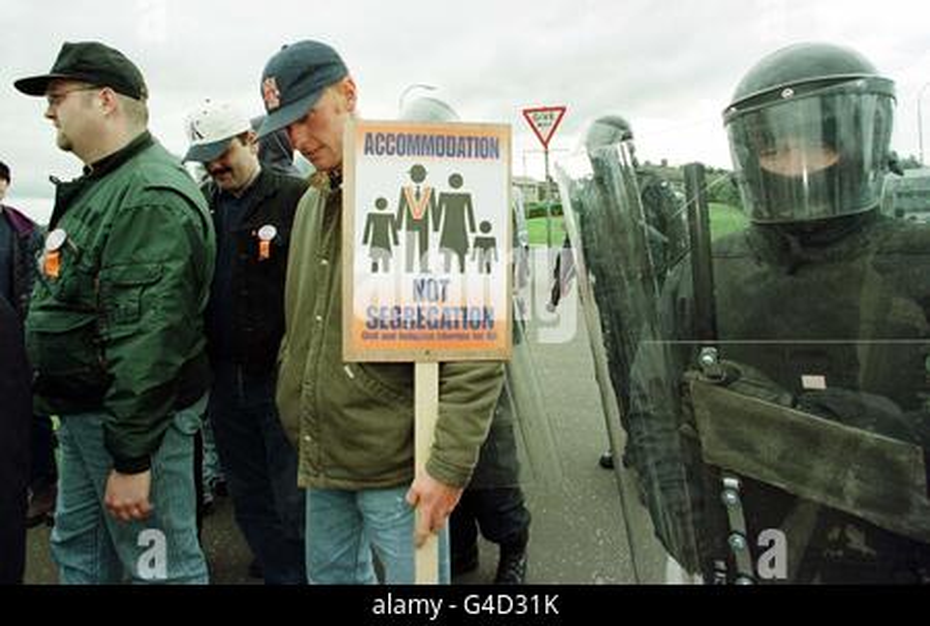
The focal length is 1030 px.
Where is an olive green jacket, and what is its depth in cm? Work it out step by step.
Location: (122, 298)
Opposite edges: (114, 463), (143, 133)
Size in the image = √((143 − 114)² + (463 − 133)²) = 331 px
Actual size ≈ 67.1 cm
Depth = focal length × actual size ÷ size in the image = 1030 × 67.1 ÷ 331 = 208.8 cm
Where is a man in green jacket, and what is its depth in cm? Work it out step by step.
Location: (358, 393)
Opposite edges: (292, 46), (399, 579)
Size in the image = √((399 − 292)² + (579 − 46)²) = 544 px
Actual size ≈ 102.8 cm
Depth = focal length × actual size ÷ size in the image = 1030 × 102.8 ÷ 544 = 194.6 cm
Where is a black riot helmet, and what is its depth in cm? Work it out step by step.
Location: (811, 135)
Opposite edges: (784, 222), (838, 46)
Size in the image = √((838 − 784)² + (222 − 46)²) = 184 px
Actual size ≈ 30.2 cm
Depth = focal length × actual size ÷ size in the image = 1030 × 30.2 ÷ 184 = 169.1 cm
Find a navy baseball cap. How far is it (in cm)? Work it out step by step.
Location: (89, 71)
Opposite edges: (13, 83), (141, 73)
Size in the image = √((141 − 13)² + (83 − 73)²) = 128 px
Actual size ≈ 27.1 cm
Depth = focal length × actual size ÷ size in the image = 1030 × 27.1 ÷ 128 = 218.1 cm
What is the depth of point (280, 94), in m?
1.949
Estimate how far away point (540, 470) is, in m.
1.888
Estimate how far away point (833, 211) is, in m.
1.694
